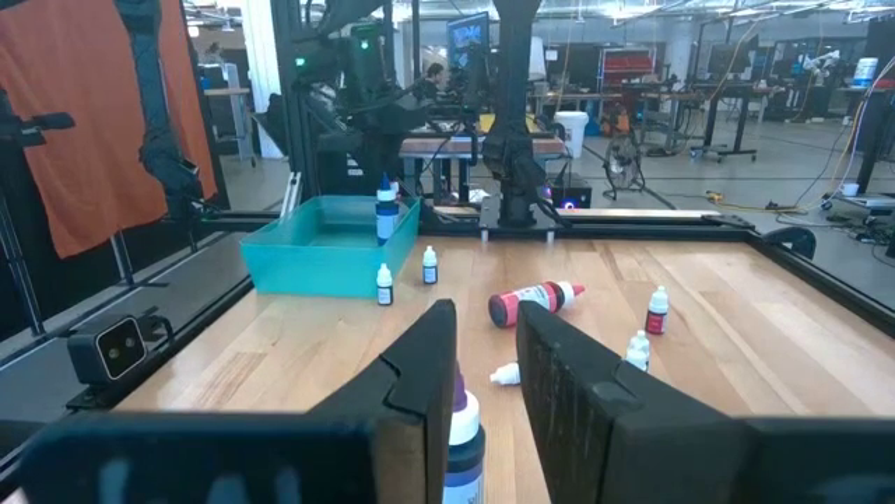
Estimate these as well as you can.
How far laterally do the gripper fingers have to travel to be aligned with the red bottle @ 554,294 in centimetres? Use a full sentence. I need to move sideways to line up with the red bottle @ 554,294, and the move is 10.7 cm right.
find the forward offset of the red bottle @ 554,294 from the fingertips along the tool axis
(in centimetres) Use a full sentence. To be level with the red bottle @ 554,294, the gripper must still advance 35.5 cm.
